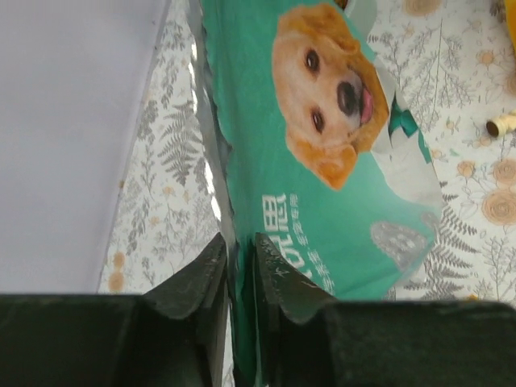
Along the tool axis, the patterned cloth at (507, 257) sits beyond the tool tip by 10.8cm.
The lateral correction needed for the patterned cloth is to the right.
